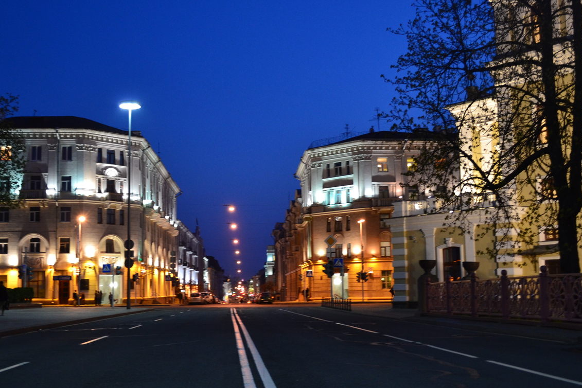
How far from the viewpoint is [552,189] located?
825 inches

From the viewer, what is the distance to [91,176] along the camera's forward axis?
71.2 m

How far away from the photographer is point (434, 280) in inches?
1158

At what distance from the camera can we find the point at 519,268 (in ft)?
108

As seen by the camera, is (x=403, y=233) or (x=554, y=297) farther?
(x=403, y=233)

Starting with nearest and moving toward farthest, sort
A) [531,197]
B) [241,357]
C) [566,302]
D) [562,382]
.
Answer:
1. [562,382]
2. [241,357]
3. [566,302]
4. [531,197]

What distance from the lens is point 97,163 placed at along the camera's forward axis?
72.1 m

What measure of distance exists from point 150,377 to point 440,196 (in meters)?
14.3

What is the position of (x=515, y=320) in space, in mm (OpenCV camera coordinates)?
(7179, 4066, 19974)

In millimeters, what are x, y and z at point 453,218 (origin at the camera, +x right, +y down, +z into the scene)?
(9092, 1380, 35017)

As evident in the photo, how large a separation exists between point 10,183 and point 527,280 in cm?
3272

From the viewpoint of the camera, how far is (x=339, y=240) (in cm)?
7879

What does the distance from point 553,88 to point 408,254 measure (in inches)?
820

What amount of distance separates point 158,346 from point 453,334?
26.9 ft

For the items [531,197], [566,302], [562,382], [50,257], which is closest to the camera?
[562,382]

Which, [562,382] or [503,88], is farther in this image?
[503,88]

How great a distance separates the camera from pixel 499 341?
1477 centimetres

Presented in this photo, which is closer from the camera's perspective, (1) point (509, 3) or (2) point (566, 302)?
(2) point (566, 302)

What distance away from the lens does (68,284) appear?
6886cm

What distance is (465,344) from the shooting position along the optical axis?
13854mm

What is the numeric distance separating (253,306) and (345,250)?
22.7m

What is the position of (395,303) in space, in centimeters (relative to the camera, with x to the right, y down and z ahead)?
(672, 708, 4003)

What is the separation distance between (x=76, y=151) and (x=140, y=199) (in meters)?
9.97
